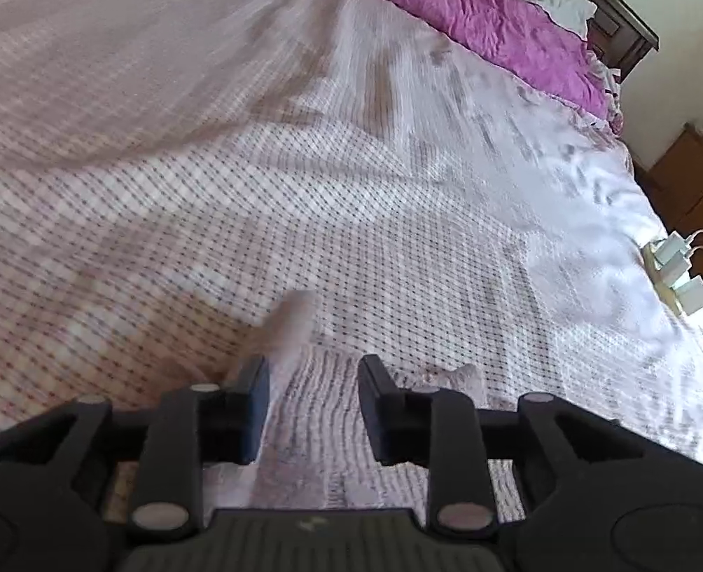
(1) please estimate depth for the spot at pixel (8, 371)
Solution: 15.8 centimetres
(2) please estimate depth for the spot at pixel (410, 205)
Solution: 42.9 centimetres
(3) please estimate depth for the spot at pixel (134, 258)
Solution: 23.0 centimetres
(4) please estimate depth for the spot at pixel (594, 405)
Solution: 39.0 centimetres
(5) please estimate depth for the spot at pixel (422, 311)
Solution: 34.2 centimetres
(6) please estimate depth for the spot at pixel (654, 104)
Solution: 211.8 centimetres
